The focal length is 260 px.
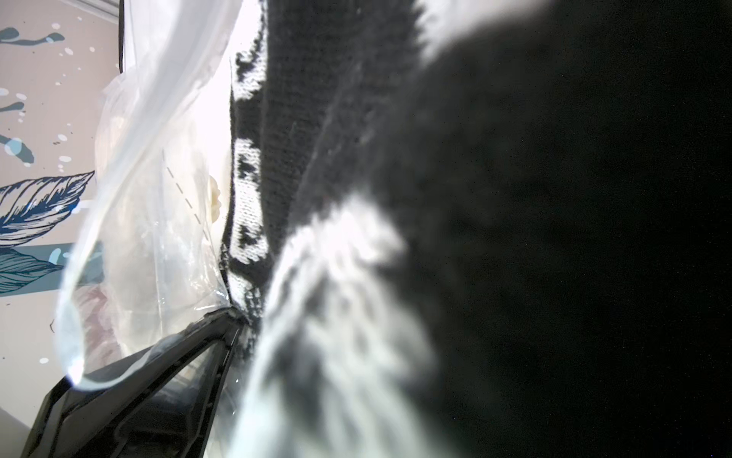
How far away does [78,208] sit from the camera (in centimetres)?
52.7

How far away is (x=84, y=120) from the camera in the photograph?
0.527 metres

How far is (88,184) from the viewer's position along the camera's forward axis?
0.535m

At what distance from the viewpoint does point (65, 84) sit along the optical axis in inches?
19.93
